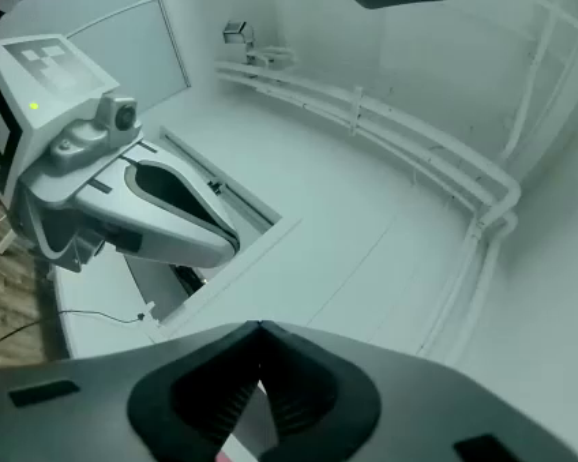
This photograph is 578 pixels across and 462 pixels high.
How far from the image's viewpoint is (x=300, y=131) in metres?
1.889

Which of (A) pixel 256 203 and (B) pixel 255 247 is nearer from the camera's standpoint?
(B) pixel 255 247

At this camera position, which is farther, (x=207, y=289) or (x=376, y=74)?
(x=376, y=74)

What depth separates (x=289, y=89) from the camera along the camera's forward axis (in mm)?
1825

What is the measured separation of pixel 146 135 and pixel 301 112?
1.986m

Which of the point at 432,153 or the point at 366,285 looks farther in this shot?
the point at 432,153

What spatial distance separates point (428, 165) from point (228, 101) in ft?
7.949

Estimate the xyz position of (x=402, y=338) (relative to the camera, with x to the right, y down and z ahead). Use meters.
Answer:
(0.621, 0.579, 0.998)

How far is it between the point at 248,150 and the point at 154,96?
60.83 inches

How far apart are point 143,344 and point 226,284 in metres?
0.550

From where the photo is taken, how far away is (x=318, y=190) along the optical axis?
59.41 inches

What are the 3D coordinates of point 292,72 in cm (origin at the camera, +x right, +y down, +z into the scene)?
(7.7, -159.4, 175.0)

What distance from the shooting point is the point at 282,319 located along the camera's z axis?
1.071m

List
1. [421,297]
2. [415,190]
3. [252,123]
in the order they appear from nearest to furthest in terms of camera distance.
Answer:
[421,297], [415,190], [252,123]

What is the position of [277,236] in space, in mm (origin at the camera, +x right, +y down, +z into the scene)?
(-73, 36, 1305)

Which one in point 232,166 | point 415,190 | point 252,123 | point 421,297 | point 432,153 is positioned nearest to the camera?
point 421,297

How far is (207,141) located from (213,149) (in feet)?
0.612

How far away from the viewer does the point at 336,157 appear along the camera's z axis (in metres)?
1.684

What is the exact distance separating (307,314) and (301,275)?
218 millimetres

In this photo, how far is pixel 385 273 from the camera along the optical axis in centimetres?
118.2

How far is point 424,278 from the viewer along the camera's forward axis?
1.152m

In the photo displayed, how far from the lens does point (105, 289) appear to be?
711mm

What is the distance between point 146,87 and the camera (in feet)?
5.716
